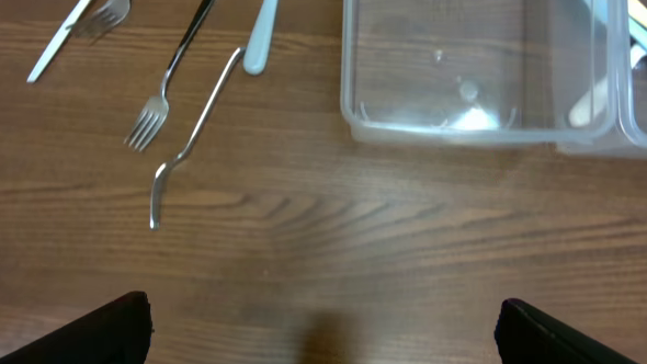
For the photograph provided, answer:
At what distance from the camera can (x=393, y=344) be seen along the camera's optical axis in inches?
12.49

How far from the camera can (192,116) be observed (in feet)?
1.131

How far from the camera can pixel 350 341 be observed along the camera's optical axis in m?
0.319

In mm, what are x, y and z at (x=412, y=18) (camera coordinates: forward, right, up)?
(345, 87, 159)

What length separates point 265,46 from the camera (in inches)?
13.48

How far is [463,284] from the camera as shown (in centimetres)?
32.0

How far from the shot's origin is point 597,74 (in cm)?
33.2

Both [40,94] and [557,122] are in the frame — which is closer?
[557,122]

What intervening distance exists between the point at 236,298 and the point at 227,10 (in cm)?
27.9

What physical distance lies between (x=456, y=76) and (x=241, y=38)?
0.693ft

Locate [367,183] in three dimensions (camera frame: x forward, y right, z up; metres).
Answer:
(0.332, 0.041, -0.002)

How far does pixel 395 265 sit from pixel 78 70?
363 millimetres

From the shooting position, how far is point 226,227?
33.3 centimetres

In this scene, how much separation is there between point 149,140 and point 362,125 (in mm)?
219

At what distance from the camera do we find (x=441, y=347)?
315 mm

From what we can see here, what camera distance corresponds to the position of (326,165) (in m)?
0.335

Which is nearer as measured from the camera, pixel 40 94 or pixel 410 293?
pixel 410 293

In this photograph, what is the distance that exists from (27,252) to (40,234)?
2.1cm

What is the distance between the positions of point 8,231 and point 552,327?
44.1cm

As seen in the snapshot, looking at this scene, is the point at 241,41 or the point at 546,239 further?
the point at 241,41

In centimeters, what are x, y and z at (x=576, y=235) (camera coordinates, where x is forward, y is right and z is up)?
(32.0, 23.1, -4.9)
